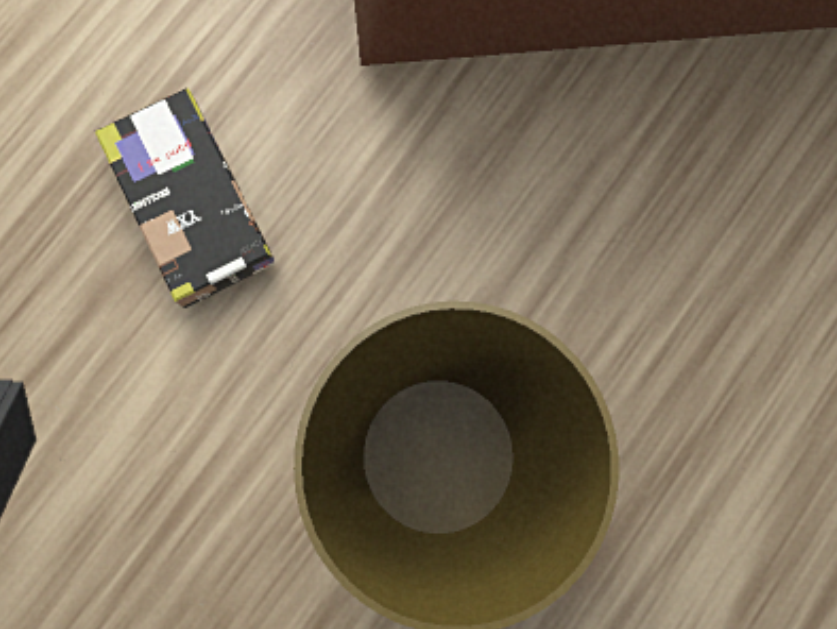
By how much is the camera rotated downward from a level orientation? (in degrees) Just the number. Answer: 83
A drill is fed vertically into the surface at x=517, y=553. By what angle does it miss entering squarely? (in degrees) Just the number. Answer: 84
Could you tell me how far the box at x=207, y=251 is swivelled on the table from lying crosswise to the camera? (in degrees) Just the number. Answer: 63
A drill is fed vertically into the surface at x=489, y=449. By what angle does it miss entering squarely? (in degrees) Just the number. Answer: 0
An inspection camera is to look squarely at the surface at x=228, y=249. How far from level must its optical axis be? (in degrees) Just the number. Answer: 90
